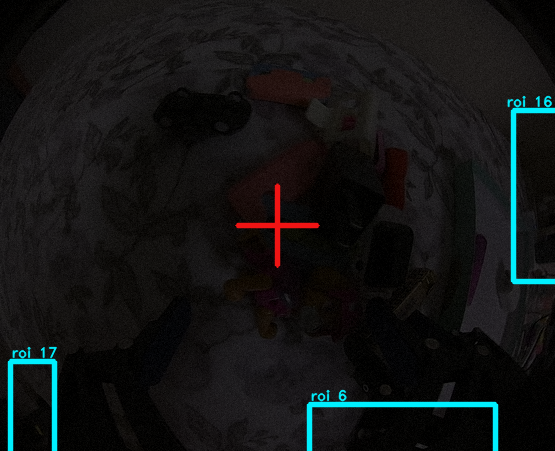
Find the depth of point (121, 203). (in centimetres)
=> About 13.2cm.
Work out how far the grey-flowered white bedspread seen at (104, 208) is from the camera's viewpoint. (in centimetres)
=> About 12.9cm.
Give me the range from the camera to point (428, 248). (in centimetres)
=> About 15.5cm.
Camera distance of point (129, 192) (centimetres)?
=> About 13.4cm.
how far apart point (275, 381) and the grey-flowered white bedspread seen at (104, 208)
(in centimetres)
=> About 18.6cm.
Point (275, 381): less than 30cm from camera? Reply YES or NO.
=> YES.
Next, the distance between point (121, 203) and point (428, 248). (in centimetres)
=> About 25.9cm.
